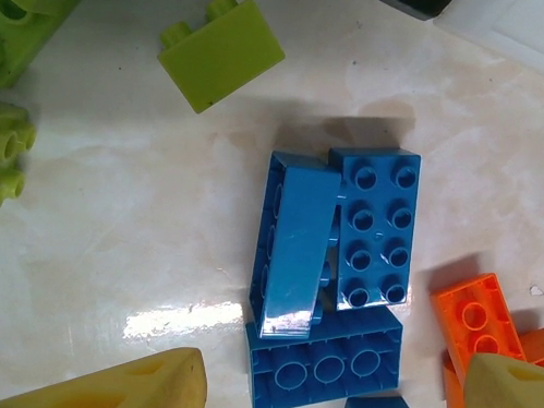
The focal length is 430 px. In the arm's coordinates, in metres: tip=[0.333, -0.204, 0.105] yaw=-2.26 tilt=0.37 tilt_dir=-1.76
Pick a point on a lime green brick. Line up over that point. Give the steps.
Lime green brick: pixel (210, 61)
Spot straight below the gripper: (279, 269)
Offset right in the image ≈ -0.018 m
Offset up in the image ≈ 0.068 m
Image right, in the arm's axes = (cos(yaw), sin(yaw)) = (cos(-2.26), sin(-2.26)) = (-0.636, -0.772)
Image up, in the arm's axes = (-sin(yaw), cos(yaw)) = (0.772, -0.636)
Move = offset right · image right + offset up · image up = -0.018 · (-0.636, -0.772) + 0.068 · (0.772, -0.636) = (0.064, -0.029) m
Goal = tip + move = (0.333, -0.204) + (0.064, -0.029) = (0.397, -0.233) m
Length of the move = √(0.064² + (-0.029)²) = 0.070 m
Lined up before the move (within 0.02 m)? 0.070 ≥ 0.02, so no
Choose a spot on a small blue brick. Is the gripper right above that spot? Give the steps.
Small blue brick: pixel (375, 214)
Spot straight below the gripper: (279, 269)
Offset right in the image ≈ 0.040 m
Offset up in the image ≈ 0.014 m
Image right, in the arm's axes = (cos(yaw), sin(yaw)) = (cos(-2.26), sin(-2.26)) = (-0.636, -0.772)
Image up, in the arm's axes = (-sin(yaw), cos(yaw)) = (0.772, -0.636)
Move = offset right · image right + offset up · image up = 0.040 · (-0.636, -0.772) + 0.014 · (0.772, -0.636) = (-0.015, -0.040) m
Goal = tip + move = (0.333, -0.204) + (-0.015, -0.040) = (0.318, -0.244) m
Length of the move = √((-0.015)² + (-0.040)²) = 0.043 m
Lined up (within 0.02 m)? 0.043 ≥ 0.02, so no
